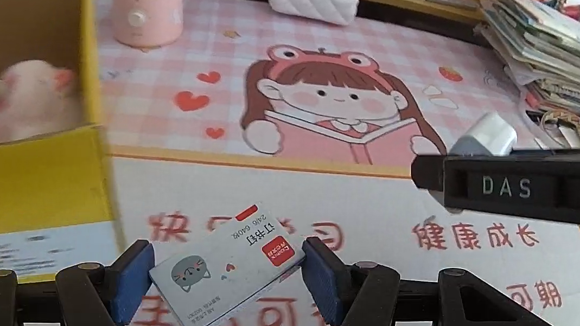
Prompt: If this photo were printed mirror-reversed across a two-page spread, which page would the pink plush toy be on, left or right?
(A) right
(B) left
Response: (A) right

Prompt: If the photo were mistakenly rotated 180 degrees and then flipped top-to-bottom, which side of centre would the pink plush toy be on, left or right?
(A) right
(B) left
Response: (A) right

